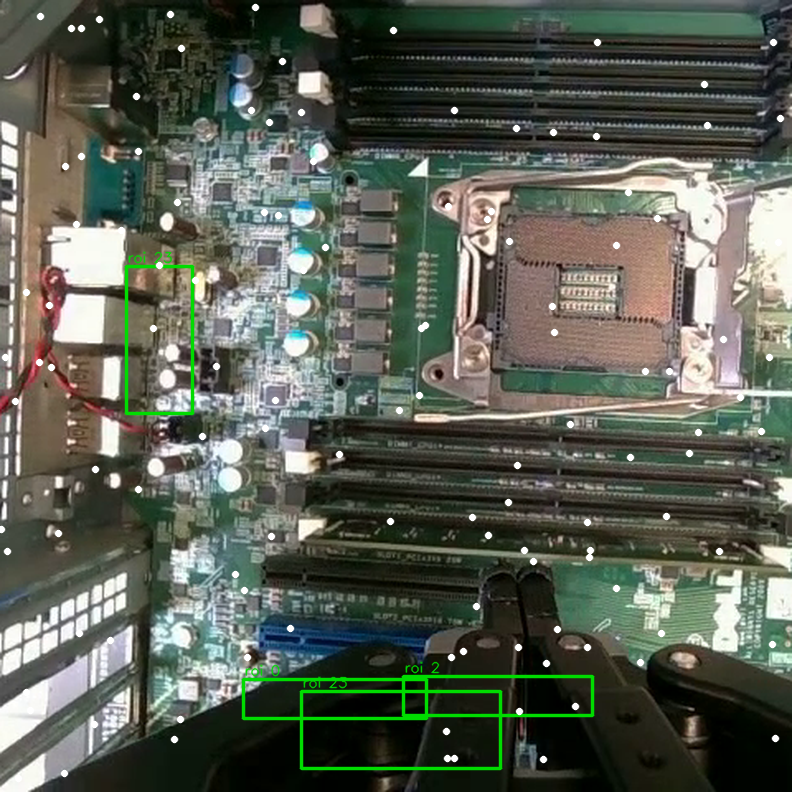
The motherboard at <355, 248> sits 0.212 m from the camera.
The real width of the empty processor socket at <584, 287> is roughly 0.056 m.
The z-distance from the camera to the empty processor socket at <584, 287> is 0.206 m.
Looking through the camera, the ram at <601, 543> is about 0.204 m away.
